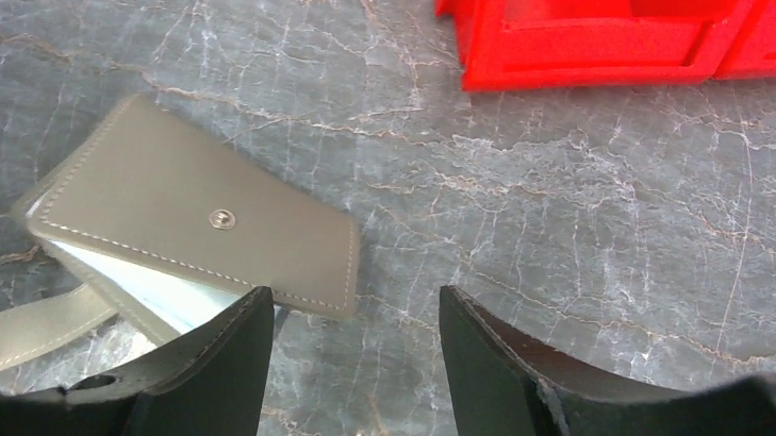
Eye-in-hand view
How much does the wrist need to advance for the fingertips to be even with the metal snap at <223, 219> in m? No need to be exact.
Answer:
0.04 meters
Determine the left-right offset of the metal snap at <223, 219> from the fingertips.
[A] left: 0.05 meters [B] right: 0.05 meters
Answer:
[A] left: 0.05 meters
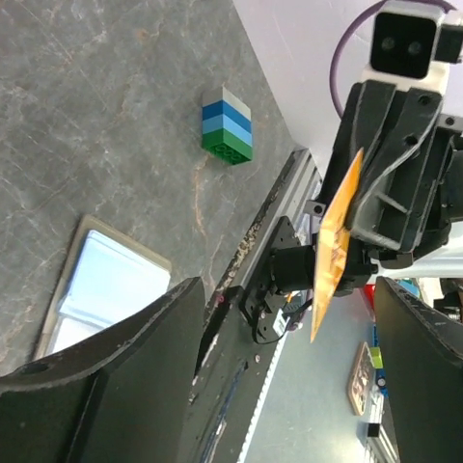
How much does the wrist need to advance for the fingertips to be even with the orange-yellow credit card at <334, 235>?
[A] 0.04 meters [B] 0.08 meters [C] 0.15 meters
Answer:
[A] 0.04 meters
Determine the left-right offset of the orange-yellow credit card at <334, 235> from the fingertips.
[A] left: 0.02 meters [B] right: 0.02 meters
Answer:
[B] right: 0.02 meters
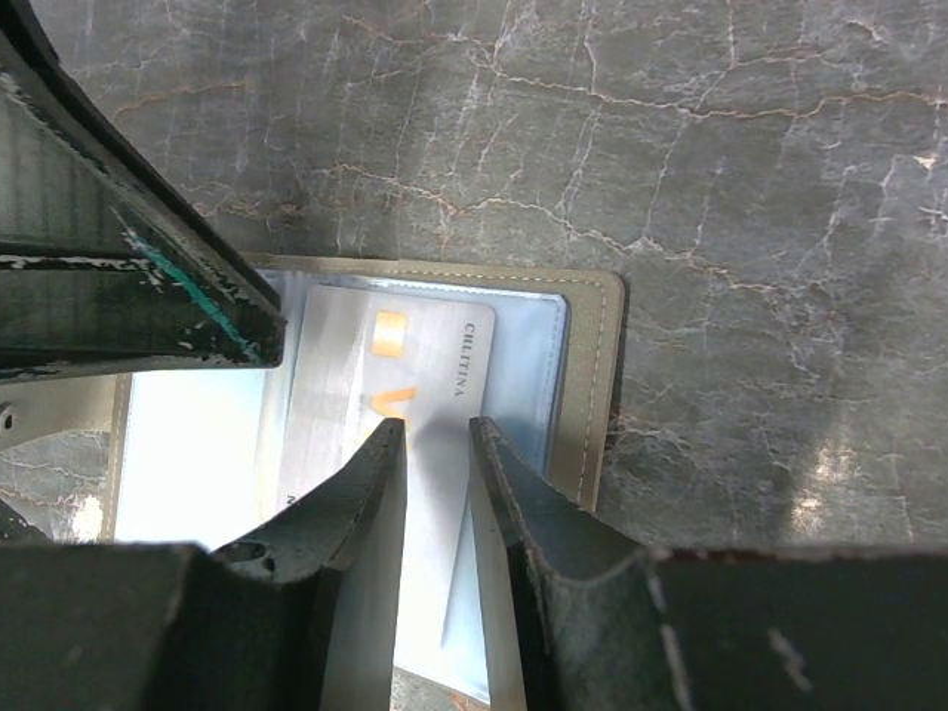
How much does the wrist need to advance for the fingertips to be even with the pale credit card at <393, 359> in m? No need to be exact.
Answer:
0.02 meters
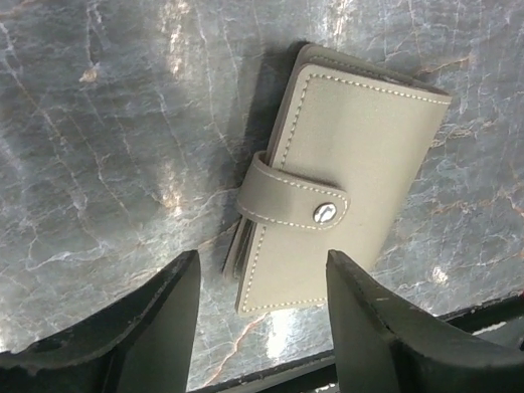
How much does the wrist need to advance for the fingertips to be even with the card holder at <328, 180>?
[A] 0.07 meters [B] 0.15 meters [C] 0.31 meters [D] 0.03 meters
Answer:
[D] 0.03 meters
